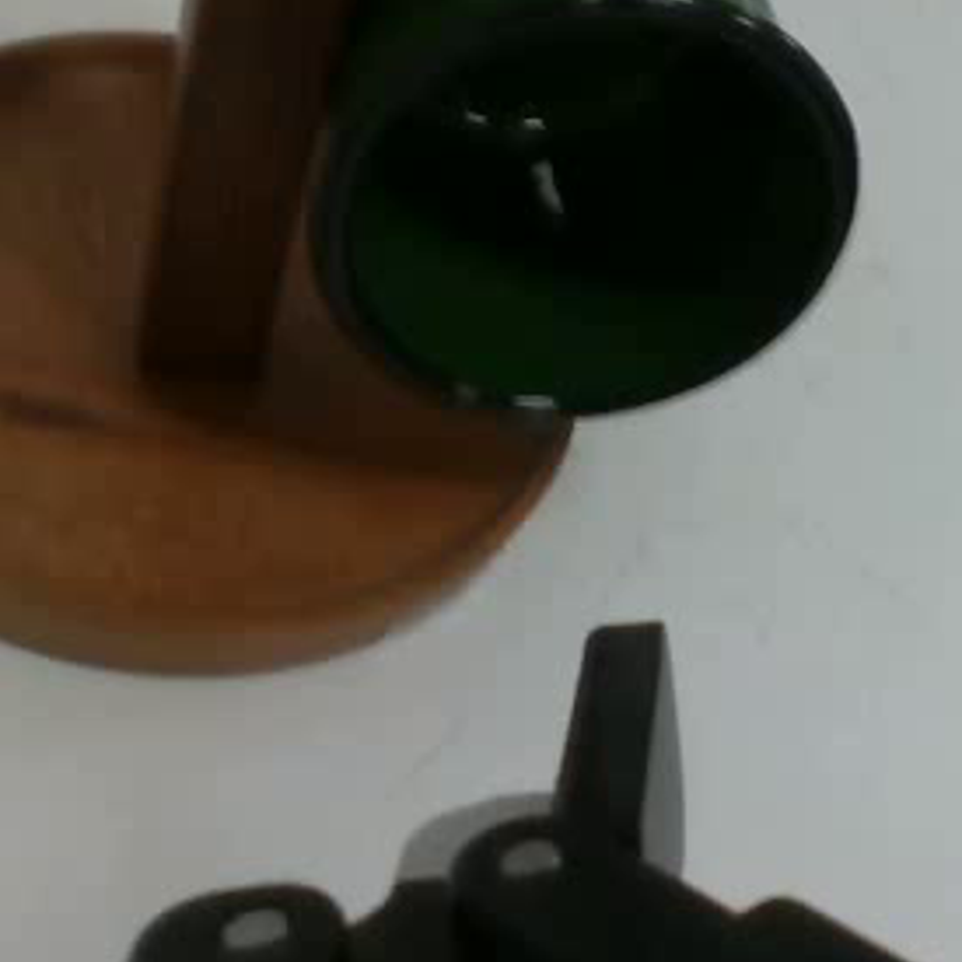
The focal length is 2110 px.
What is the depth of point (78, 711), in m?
0.362
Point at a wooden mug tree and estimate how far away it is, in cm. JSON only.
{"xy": [71, 376], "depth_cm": 39.0}
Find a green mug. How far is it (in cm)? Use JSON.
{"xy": [585, 190], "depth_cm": 40.5}
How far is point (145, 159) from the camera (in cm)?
42.7
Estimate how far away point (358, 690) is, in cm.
38.2
